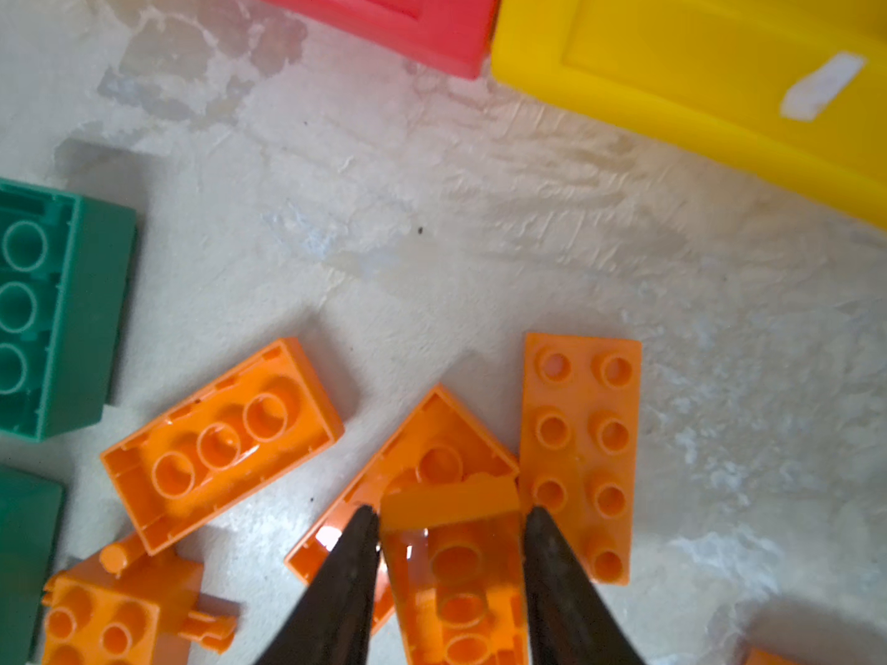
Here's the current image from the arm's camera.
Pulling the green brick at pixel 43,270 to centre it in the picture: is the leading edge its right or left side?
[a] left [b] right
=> b
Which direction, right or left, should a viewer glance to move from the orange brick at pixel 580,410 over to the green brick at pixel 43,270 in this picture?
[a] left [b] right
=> a
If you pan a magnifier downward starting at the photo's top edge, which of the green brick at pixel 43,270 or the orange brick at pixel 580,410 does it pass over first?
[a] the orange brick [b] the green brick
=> b
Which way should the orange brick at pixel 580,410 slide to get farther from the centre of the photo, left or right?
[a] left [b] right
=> b
